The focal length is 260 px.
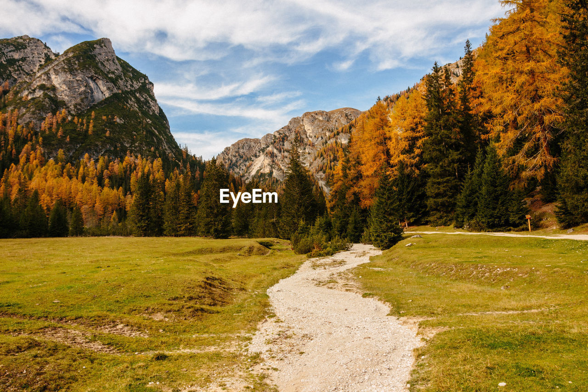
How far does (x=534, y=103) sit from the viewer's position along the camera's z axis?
3366cm

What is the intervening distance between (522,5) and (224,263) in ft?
179

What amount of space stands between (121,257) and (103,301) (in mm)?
19419

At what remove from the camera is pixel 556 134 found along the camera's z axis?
33.5 m

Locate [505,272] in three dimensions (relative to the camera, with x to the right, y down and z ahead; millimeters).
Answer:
(15510, 5603, 19391)

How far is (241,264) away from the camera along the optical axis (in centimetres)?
3825

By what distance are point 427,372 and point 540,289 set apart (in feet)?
40.6

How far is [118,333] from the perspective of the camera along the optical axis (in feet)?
42.9

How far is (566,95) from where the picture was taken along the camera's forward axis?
28078 millimetres

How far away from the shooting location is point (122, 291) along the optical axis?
1870cm

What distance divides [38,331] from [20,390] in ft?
18.3

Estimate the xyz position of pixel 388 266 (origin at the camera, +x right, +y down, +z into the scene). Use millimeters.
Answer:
(11285, 8402, 31547)

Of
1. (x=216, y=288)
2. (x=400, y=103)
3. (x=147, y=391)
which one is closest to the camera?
(x=147, y=391)

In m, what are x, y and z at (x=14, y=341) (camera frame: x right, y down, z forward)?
(-10.09, 5.25, 9.54)

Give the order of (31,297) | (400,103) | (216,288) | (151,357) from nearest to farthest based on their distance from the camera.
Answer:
1. (151,357)
2. (31,297)
3. (216,288)
4. (400,103)

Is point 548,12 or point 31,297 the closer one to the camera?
point 31,297

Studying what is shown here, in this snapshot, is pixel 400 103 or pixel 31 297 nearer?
pixel 31 297

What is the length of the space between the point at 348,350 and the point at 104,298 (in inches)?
621

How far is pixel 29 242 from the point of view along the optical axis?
49.6 meters

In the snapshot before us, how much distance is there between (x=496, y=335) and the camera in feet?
32.8

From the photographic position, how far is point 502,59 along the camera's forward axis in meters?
37.7

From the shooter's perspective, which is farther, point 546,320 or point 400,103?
point 400,103

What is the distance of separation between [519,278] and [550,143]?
3125cm
